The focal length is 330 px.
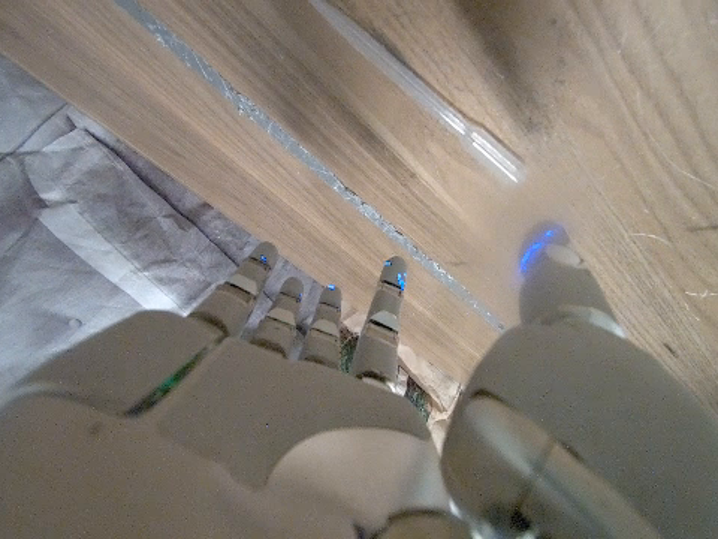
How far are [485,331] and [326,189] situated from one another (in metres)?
0.247

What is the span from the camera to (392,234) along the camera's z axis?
12.12 inches

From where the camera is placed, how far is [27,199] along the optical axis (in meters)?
0.370

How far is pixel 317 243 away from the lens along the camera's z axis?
1.344ft

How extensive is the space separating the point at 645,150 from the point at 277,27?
0.606ft

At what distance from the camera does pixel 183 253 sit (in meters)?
0.450

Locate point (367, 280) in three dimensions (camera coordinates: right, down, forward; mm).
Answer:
(10, 14, 439)

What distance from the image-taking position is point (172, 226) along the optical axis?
446 millimetres

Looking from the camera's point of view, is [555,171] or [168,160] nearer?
[555,171]

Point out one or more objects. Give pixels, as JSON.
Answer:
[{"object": "clear pipette", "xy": [446, 116]}]

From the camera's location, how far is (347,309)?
577 mm

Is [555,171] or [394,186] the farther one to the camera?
[394,186]

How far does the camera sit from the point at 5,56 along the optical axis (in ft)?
1.216

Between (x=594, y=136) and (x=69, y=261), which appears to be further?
(x=69, y=261)

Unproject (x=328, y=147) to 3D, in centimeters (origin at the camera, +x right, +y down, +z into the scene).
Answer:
(-2.3, -8.2, 24.5)

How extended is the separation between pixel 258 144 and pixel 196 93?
0.056 meters

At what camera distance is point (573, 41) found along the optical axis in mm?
129

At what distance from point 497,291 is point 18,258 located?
51.1 centimetres
